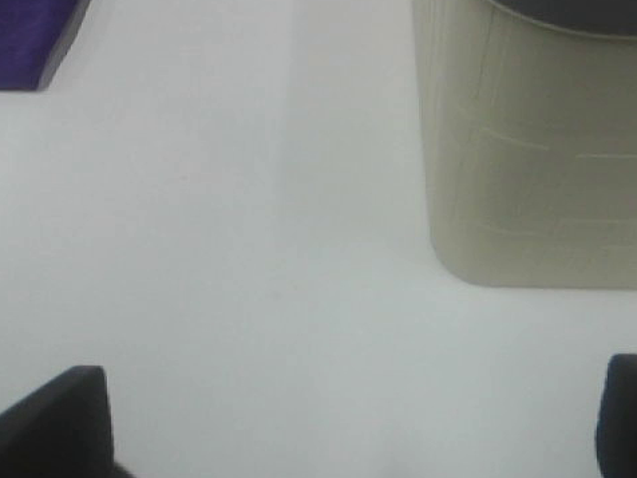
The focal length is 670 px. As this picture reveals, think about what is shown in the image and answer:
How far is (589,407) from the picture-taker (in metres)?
0.338

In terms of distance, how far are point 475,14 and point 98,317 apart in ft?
0.837

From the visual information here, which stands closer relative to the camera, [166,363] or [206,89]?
[166,363]

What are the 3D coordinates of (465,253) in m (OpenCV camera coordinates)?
(0.077, 0.008, 0.350)

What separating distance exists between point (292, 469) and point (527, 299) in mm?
158

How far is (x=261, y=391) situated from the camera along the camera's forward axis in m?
0.346

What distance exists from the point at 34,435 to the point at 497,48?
0.611ft

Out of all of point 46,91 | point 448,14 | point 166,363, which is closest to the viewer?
point 448,14

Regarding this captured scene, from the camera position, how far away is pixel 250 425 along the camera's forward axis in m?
0.337

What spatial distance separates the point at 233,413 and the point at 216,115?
0.201 metres

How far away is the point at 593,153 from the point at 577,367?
141mm

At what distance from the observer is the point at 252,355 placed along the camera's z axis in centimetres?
35.7

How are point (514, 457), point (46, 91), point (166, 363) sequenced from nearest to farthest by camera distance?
point (514, 457)
point (166, 363)
point (46, 91)

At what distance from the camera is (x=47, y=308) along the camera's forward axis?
0.373m

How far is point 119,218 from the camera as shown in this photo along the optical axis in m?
0.403

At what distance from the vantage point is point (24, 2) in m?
0.496

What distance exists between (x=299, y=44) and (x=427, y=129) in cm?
14.9

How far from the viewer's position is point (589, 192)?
11.07 inches

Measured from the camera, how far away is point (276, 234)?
0.396 meters

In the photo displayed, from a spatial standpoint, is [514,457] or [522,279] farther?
[522,279]

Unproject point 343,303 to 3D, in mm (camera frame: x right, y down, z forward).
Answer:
(14, 36, 372)

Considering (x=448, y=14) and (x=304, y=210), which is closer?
(x=448, y=14)

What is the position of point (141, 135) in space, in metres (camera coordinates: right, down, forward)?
(-0.114, -0.066, 0.438)
